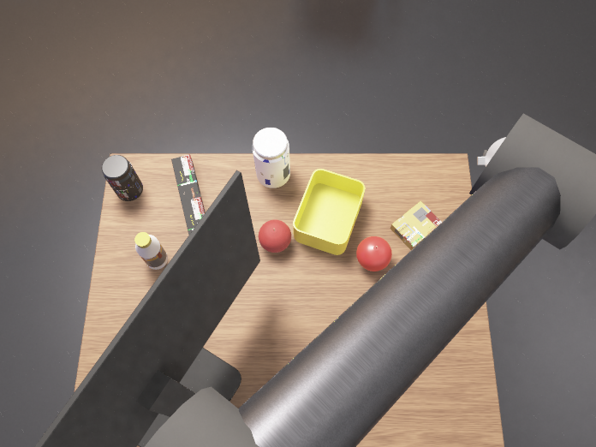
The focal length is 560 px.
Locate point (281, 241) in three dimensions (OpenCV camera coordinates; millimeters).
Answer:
(-35, 37, 1190)

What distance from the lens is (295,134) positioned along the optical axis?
2.091 metres

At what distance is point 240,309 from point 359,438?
2.575ft

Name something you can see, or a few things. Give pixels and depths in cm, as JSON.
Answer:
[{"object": "bottle", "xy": [151, 251], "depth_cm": 114.5}, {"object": "jar", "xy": [271, 157], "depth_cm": 117.4}, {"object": "bin", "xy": [328, 211], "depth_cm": 127.5}]

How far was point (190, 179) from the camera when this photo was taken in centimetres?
127.2

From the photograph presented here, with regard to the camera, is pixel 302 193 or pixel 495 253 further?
pixel 302 193

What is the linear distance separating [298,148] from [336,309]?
0.992 m

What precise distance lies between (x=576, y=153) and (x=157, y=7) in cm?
211.7

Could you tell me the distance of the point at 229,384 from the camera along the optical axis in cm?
112.3

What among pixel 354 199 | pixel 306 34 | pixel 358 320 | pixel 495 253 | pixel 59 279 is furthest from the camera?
pixel 306 34

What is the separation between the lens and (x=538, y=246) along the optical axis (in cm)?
191.2

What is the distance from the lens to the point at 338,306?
46.98 inches

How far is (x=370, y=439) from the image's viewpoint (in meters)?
1.090

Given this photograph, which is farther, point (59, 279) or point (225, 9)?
point (225, 9)

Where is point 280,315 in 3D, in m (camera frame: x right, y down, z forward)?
(-0.037, 0.194, 1.187)

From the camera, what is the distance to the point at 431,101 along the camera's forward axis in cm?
214.2

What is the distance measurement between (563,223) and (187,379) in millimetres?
799

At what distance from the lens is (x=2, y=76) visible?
2.204 m
